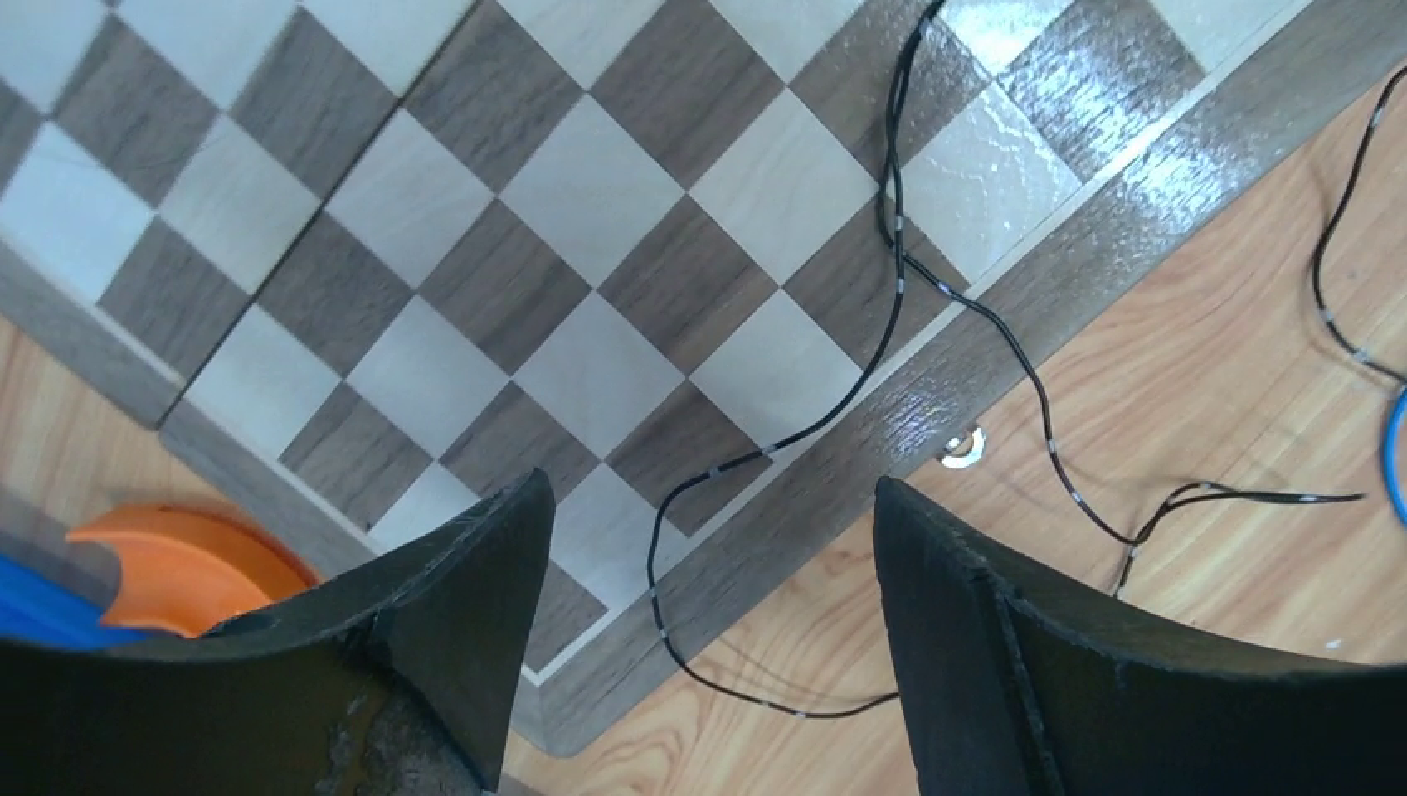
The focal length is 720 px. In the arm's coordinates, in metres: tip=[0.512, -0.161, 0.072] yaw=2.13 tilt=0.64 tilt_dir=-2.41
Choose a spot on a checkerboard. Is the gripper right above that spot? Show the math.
Checkerboard: pixel (472, 239)
Spot straight below the gripper: (723, 447)
Error right in the image ≈ -0.059 m
Error up in the image ≈ 0.049 m
Image right, in the arm's axes = (cos(yaw), sin(yaw)) = (cos(2.13), sin(2.13)) = (-0.531, 0.848)
Image up, in the arm's axes = (-sin(yaw), cos(yaw)) = (-0.848, -0.531)
Move = error right * image right + error up * image up = -0.059 * (-0.531, 0.848) + 0.049 * (-0.848, -0.531) = (-0.010, -0.076) m
Target = tip + move = (0.512, -0.161) + (-0.010, -0.076) = (0.502, -0.237) m
Distance to move = sqrt((-0.010)^2 + (-0.076)^2) = 0.077 m
Lined up (within 0.02 m)? 0.077 >= 0.02, so no
